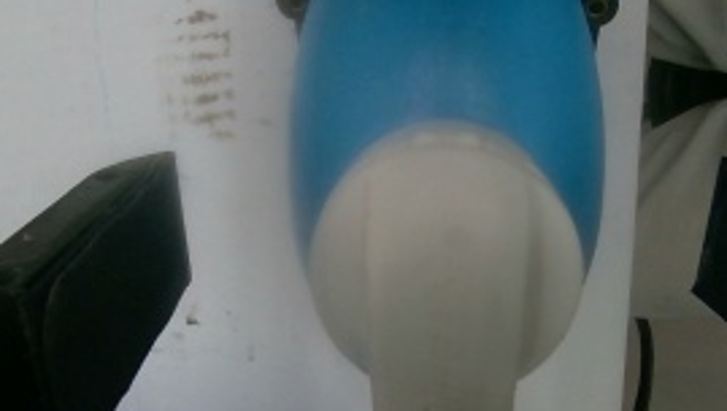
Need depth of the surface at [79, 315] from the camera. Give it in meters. About 0.071m.
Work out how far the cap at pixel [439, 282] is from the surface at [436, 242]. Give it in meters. About 0.005m.
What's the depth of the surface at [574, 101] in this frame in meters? About 0.089m.
